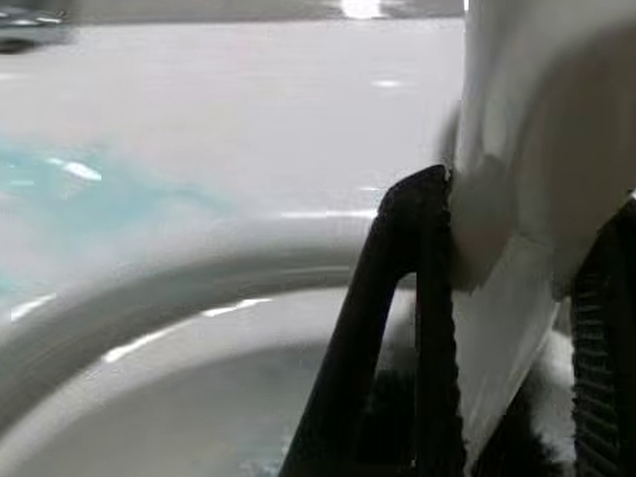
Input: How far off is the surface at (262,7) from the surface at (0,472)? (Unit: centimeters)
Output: 15.4 cm
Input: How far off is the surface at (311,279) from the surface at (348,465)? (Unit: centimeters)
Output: 16.3 cm
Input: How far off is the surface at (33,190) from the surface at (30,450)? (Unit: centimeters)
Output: 9.4 cm
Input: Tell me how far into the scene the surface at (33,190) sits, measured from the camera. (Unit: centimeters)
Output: 21.3 cm
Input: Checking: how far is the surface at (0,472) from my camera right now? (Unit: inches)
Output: 10.6 in
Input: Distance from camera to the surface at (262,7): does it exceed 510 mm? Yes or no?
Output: no
